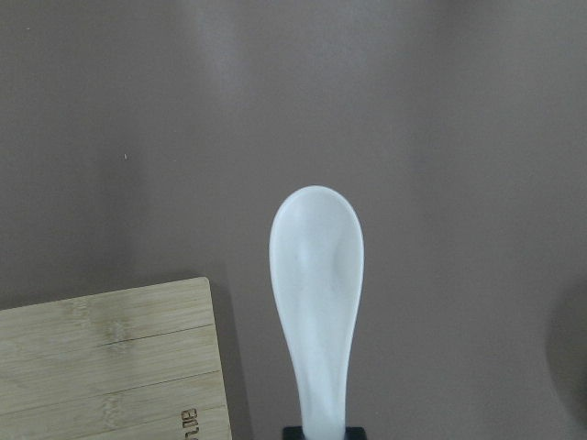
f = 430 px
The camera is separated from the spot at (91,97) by 32.5 centimeters.
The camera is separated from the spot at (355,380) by 31.1 centimeters.
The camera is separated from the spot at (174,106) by 33.4 centimeters.
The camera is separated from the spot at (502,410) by 32.3 centimeters.
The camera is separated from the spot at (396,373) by 31.7 centimeters.
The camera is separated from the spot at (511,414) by 32.4 centimeters.
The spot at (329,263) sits 20.0 centimeters from the camera.
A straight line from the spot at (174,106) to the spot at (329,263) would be 20.5 centimeters long.
